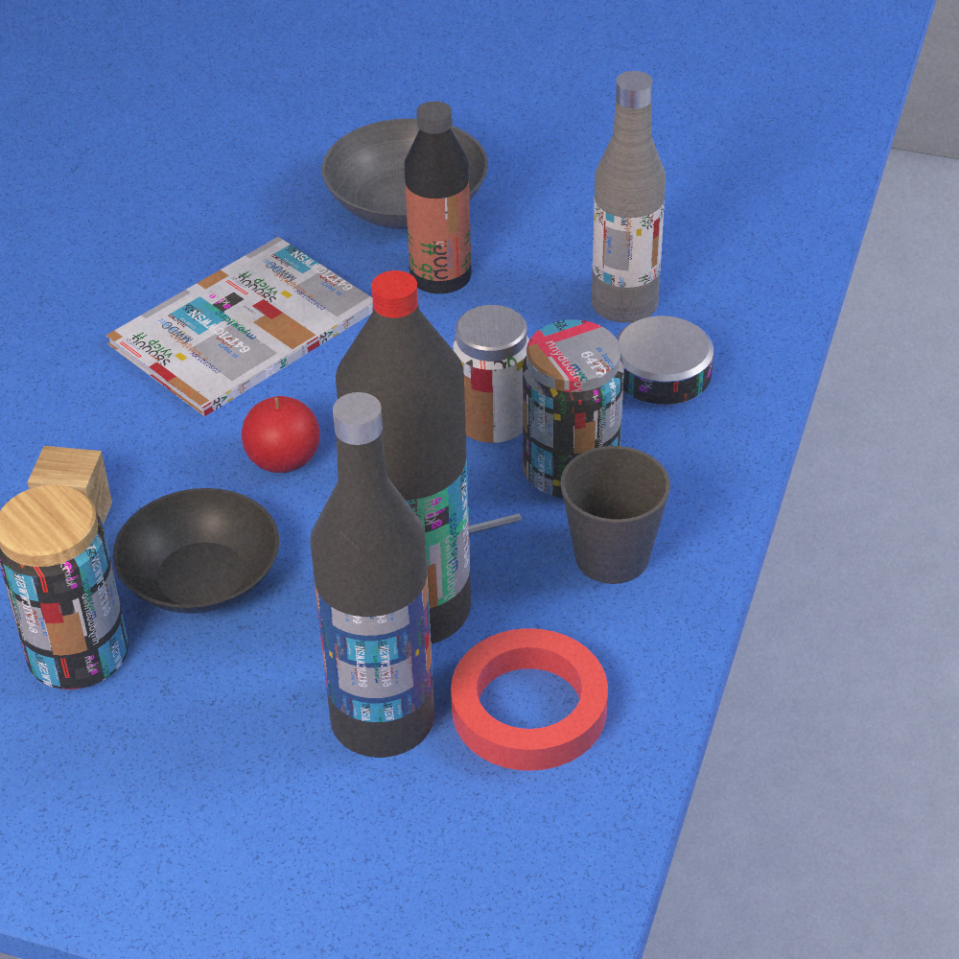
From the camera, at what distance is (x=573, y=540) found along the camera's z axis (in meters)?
1.506

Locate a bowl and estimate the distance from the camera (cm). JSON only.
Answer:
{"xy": [196, 549], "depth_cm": 154.4}

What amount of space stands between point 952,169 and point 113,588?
200.2cm

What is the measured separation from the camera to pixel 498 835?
1348 millimetres

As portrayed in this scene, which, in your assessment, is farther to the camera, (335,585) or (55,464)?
(55,464)

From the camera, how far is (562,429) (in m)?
1.523

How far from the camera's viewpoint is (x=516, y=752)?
137.5 centimetres

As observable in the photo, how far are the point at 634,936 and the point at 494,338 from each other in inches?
19.90

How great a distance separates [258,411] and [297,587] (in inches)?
6.16

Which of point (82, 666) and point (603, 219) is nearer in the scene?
point (82, 666)

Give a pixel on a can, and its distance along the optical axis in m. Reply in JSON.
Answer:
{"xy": [665, 360], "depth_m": 1.651}

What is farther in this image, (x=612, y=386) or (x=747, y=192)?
(x=747, y=192)

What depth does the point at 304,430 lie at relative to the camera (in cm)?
157.8

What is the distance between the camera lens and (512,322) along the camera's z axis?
1579mm

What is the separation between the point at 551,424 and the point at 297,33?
764 mm

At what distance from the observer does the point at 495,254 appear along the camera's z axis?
1816 mm

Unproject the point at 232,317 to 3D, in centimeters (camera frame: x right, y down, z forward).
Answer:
(-21.9, -14.3, 174.0)

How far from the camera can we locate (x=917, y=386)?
106.03 inches

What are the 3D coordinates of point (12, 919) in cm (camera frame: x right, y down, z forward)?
(-31.1, 29.3, 130.7)
